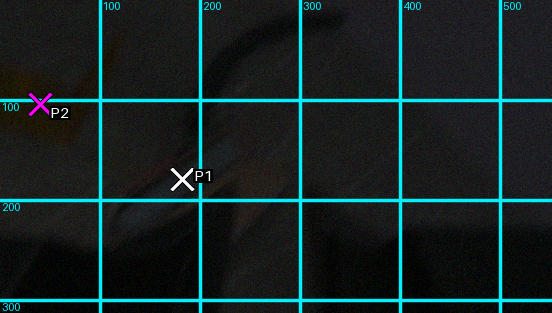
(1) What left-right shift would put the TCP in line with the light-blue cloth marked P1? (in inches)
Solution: left: 3.5 inches
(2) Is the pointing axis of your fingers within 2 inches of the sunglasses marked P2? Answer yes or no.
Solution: no
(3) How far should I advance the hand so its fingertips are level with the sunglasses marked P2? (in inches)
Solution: 1.3 inches
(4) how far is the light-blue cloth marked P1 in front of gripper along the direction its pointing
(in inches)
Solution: 2.9 inches
